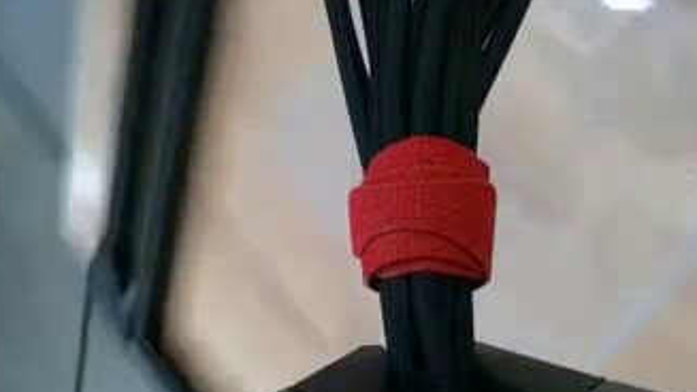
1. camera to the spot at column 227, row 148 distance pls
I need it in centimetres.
approximately 40.4 cm
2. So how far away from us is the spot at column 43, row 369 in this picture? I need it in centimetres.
approximately 314.9 cm
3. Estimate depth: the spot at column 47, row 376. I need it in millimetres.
approximately 3119 mm
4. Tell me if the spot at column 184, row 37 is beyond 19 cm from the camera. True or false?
true
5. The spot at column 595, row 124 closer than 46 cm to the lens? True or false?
true
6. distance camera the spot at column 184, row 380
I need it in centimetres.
approximately 47.9 cm
